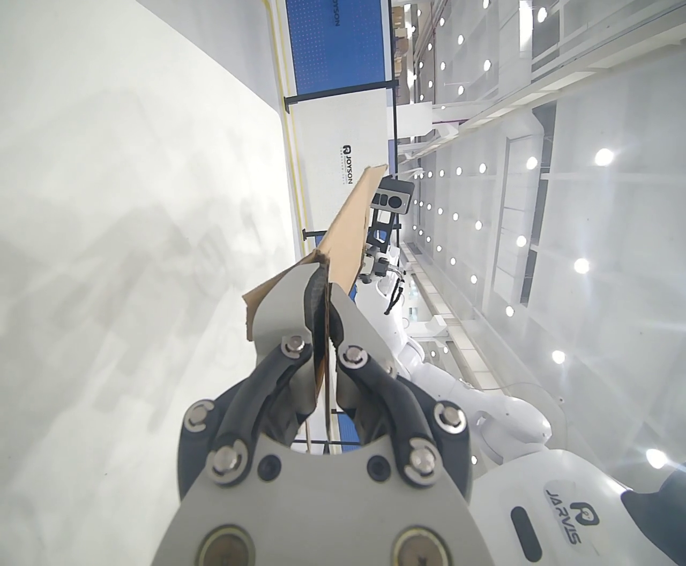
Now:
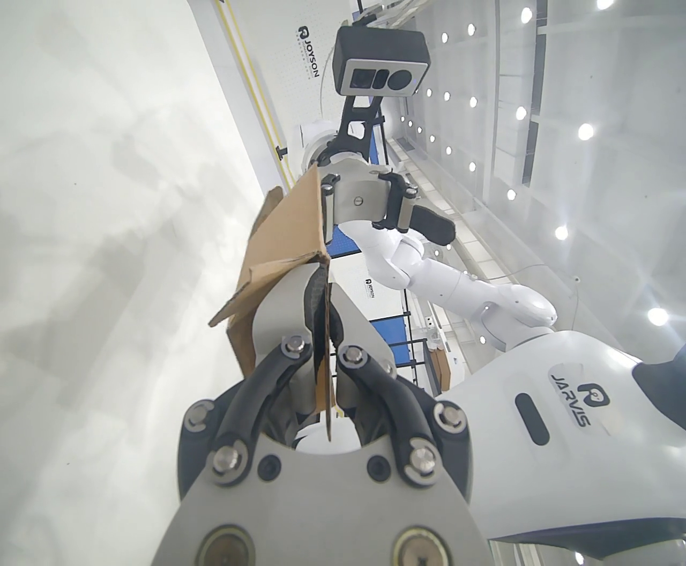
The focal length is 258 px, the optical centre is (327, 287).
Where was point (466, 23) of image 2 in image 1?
[479, 162]
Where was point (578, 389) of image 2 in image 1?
[570, 506]
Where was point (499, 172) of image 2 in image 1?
[499, 289]
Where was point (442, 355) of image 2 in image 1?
hidden
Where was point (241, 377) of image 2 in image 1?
hidden
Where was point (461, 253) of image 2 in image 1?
[458, 359]
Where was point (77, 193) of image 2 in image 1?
[185, 245]
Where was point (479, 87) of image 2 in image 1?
[485, 213]
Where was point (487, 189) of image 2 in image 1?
[487, 302]
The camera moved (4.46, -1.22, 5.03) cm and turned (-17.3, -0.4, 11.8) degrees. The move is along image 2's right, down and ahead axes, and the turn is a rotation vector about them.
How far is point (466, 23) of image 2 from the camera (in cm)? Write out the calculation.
In image 1: (479, 162)
Lens distortion: too large to triangulate
Estimated depth ≈ 398.1 cm
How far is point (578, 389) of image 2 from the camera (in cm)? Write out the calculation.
In image 1: (570, 506)
Lens distortion: too large to triangulate
Estimated depth ≈ 30.4 cm
